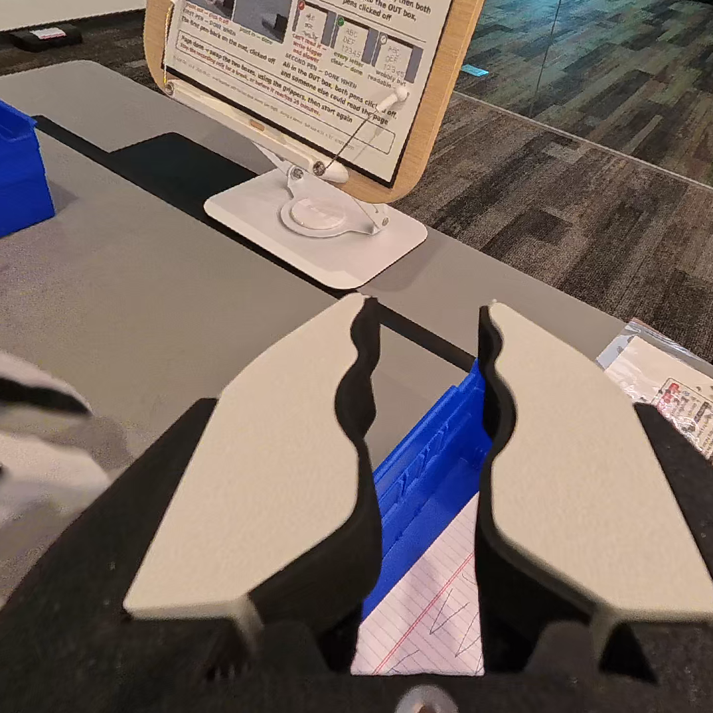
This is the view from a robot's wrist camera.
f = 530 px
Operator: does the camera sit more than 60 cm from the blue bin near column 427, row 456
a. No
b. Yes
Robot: a
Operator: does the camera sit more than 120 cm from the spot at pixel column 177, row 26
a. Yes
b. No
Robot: b
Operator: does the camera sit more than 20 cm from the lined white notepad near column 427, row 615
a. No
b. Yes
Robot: b
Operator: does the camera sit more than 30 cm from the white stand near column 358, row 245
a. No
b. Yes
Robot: b
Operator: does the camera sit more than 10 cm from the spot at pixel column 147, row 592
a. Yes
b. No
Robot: b
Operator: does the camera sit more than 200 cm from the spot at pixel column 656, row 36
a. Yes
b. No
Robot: a
